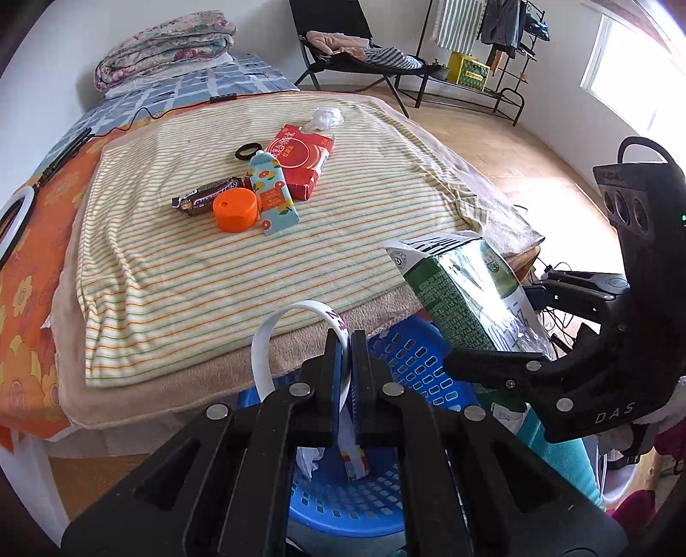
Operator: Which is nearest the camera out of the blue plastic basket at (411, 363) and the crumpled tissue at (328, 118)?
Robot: the blue plastic basket
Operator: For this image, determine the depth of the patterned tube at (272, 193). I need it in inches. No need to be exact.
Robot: 10 inches
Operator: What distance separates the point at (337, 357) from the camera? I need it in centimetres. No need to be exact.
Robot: 10 centimetres
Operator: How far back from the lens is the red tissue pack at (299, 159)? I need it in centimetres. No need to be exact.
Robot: 29 centimetres
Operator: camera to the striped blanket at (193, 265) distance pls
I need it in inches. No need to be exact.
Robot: 8 inches
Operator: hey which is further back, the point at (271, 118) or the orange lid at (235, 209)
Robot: the point at (271, 118)
